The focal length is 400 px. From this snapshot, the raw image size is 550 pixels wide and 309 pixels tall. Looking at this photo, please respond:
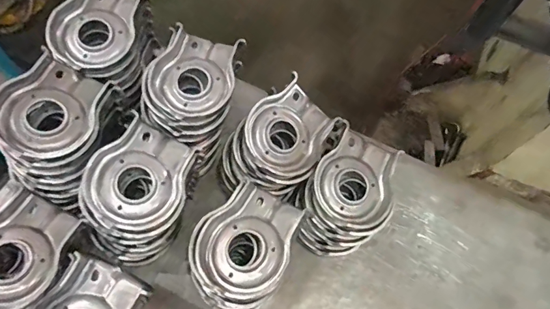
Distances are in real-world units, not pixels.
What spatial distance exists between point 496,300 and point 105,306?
1.662ft

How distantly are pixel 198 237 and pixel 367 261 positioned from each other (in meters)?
0.247

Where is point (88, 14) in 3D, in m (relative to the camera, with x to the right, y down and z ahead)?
(-0.239, -0.181, 0.510)

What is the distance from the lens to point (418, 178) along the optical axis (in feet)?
2.016

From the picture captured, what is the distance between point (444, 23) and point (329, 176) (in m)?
1.303

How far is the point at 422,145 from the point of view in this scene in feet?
4.003

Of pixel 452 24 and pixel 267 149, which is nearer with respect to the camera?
pixel 267 149

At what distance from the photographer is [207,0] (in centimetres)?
220.6

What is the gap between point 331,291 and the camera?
0.536 metres

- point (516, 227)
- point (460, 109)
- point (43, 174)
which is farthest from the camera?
point (460, 109)

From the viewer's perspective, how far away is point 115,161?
1.494ft

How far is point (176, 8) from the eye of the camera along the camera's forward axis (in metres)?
2.211

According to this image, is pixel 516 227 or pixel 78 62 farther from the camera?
pixel 516 227

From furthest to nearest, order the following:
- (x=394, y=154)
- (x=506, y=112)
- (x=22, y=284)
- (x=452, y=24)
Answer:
(x=452, y=24) > (x=506, y=112) > (x=394, y=154) > (x=22, y=284)

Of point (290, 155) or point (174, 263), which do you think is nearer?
point (290, 155)

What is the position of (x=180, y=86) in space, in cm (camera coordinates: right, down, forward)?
(-12.7, -9.1, 52.9)

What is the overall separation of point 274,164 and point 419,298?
0.274m

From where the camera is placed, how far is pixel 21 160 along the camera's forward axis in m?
0.437

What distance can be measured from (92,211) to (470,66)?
57.87 inches

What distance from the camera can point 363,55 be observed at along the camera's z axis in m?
1.763

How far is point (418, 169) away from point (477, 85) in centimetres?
72.8

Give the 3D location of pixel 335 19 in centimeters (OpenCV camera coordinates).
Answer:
(28.5, -63.3, 185.6)

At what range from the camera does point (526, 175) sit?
2.021 ft
